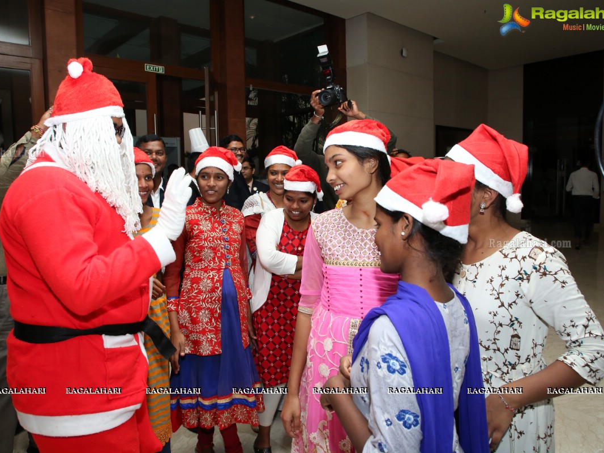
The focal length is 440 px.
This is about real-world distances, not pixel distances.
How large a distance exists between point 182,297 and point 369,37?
664 cm

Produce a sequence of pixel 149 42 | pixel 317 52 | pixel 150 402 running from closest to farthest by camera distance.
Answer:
pixel 150 402, pixel 149 42, pixel 317 52

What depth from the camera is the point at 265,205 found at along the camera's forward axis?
3031 mm

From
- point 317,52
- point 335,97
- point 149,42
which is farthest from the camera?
point 317,52

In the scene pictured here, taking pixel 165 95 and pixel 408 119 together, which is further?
pixel 408 119

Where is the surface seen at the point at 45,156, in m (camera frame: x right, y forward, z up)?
(-0.73, 1.24, 0.20)

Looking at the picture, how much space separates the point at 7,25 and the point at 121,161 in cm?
418

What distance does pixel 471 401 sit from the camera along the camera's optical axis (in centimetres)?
113

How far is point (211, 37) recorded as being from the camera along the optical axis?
5.99 metres

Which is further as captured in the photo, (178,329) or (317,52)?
(317,52)

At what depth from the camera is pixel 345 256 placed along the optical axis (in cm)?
154

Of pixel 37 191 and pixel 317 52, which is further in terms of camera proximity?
pixel 317 52

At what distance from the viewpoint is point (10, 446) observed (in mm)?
2356

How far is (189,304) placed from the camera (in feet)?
7.42

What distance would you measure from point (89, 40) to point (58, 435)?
191 inches

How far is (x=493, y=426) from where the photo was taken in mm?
1241

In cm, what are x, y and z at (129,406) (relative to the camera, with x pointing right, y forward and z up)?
(-49, 124, -51)

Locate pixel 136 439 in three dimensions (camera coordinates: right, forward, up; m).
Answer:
(-0.49, 1.29, -0.63)

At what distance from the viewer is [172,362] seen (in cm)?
222

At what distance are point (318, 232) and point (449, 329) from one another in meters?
0.69

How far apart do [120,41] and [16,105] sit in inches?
56.4

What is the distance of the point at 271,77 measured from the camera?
6845 mm

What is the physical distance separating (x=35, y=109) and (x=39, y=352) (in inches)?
164
